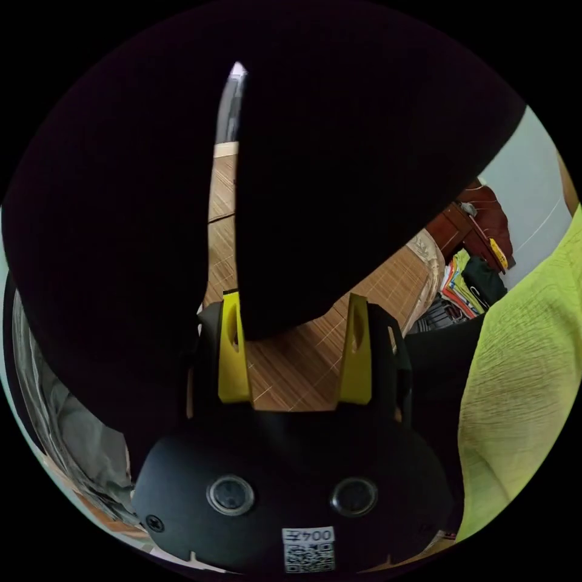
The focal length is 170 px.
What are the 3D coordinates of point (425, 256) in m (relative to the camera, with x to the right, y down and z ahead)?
(0.799, -0.243, 0.827)

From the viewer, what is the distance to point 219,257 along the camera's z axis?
51.7cm

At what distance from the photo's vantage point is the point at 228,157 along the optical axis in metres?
0.957

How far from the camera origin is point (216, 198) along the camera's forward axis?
25.87 inches

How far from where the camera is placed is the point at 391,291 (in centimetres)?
60.8

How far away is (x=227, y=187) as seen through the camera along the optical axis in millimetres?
719

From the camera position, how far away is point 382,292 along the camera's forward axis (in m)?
0.594

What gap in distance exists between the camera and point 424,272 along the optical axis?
754mm

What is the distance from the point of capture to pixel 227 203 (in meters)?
0.652

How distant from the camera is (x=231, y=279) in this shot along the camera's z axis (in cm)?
49.0
